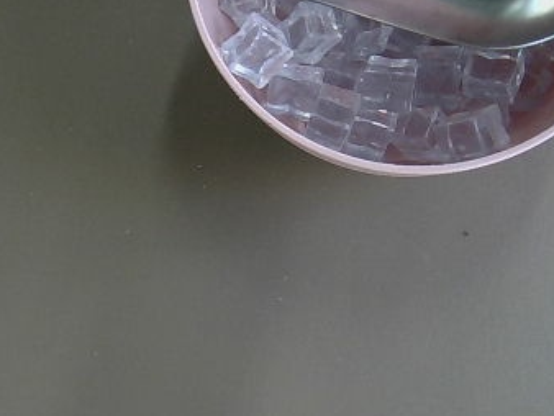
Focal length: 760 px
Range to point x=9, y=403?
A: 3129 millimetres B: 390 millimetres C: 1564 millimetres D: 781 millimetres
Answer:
B: 390 millimetres
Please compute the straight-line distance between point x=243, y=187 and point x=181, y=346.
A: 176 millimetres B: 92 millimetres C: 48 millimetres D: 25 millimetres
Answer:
B: 92 millimetres
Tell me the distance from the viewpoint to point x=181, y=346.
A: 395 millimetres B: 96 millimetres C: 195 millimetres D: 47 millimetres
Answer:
A: 395 millimetres
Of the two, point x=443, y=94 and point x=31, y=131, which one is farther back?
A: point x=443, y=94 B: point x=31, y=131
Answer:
B: point x=31, y=131
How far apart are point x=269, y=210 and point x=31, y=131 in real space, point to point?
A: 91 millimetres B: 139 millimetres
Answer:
B: 139 millimetres
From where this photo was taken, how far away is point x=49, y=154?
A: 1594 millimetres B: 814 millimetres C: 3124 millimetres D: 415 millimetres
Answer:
D: 415 millimetres
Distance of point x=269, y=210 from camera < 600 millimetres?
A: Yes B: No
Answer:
A: Yes
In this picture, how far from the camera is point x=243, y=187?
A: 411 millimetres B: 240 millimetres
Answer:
A: 411 millimetres
